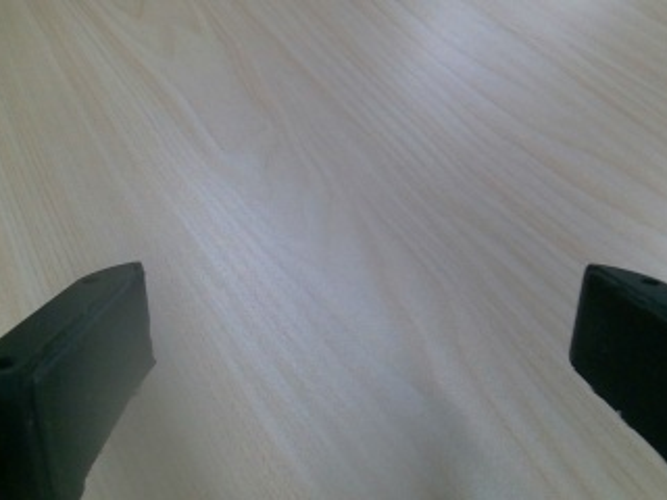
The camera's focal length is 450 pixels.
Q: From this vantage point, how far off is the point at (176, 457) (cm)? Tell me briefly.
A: The camera is separated from the point at (176, 457) by 13.4 cm.
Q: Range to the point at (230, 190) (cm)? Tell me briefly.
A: The point at (230, 190) lies at roughly 18.5 cm from the camera.
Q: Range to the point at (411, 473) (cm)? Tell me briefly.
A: From the viewpoint of this photo, the point at (411, 473) is 13.6 cm away.
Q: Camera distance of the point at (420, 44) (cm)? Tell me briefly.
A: The range from the camera to the point at (420, 44) is 23.8 cm.
